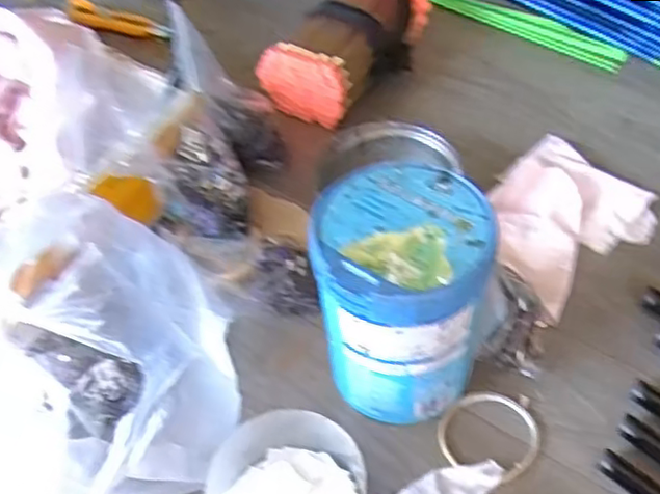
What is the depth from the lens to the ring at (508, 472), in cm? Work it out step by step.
Edges: (435, 436), (542, 436)
Physical size parallel to the image plane ≈ 9.0 cm
Size in the image = 542 − 435 = 107 px
Focal length ≈ 680 px
Distance = focal length × physical size / size in the image = 680 × 9.0 / 107 = 57.2 cm
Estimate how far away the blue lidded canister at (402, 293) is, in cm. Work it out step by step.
Edges: (402, 162), (402, 424)
Physical size parallel to the image plane ≈ 20.9 cm
Size in the image = 424 − 162 = 262 px
Distance = focal length × physical size / size in the image = 680 × 20.9 / 262 = 54.2 cm
